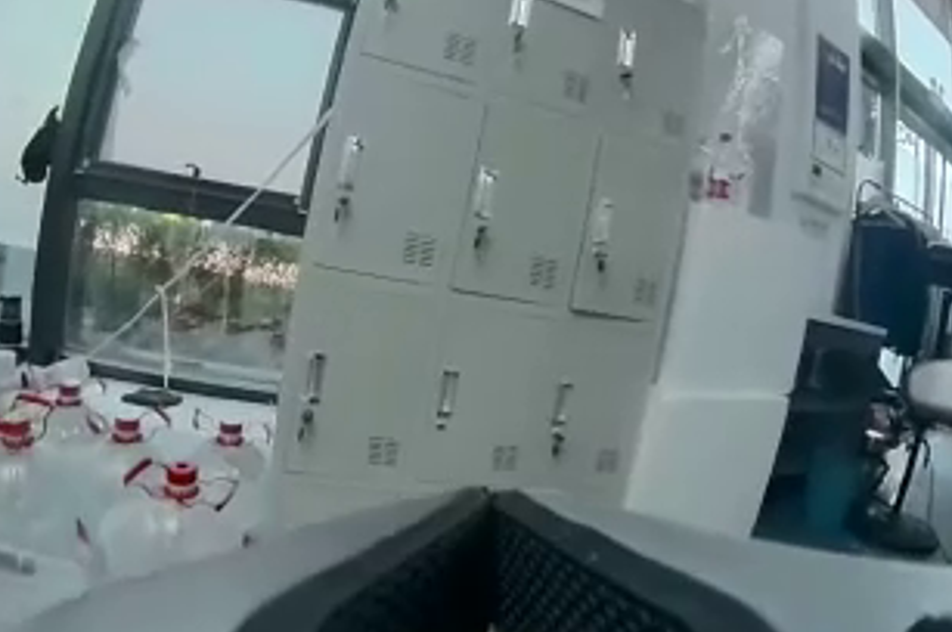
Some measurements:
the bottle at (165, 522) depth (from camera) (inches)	29.5
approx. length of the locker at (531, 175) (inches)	17.1
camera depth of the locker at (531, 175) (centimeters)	104.5
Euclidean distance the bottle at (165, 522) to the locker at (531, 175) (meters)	1.065
